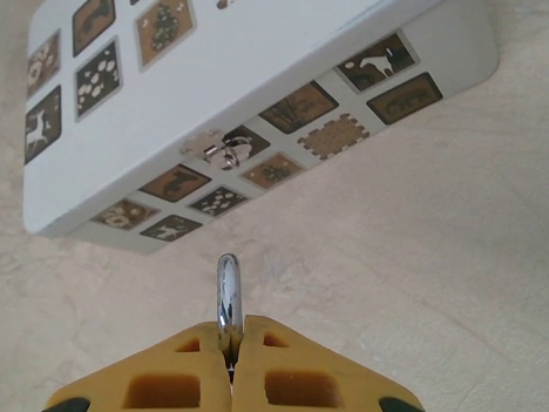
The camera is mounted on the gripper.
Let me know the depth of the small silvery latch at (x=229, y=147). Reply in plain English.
From the viewpoint of this photo, the small silvery latch at (x=229, y=147) is 0.210 metres away.

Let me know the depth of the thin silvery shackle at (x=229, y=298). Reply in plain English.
From the viewpoint of this photo, the thin silvery shackle at (x=229, y=298) is 0.086 metres away.

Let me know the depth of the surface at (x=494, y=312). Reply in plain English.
From the viewpoint of this photo, the surface at (x=494, y=312) is 0.191 metres away.

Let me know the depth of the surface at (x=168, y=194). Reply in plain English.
From the viewpoint of this photo, the surface at (x=168, y=194) is 0.236 metres away.

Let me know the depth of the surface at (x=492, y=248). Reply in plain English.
From the viewpoint of this photo, the surface at (x=492, y=248) is 0.197 metres away.

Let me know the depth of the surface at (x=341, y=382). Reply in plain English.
From the viewpoint of this photo, the surface at (x=341, y=382) is 0.071 metres away.

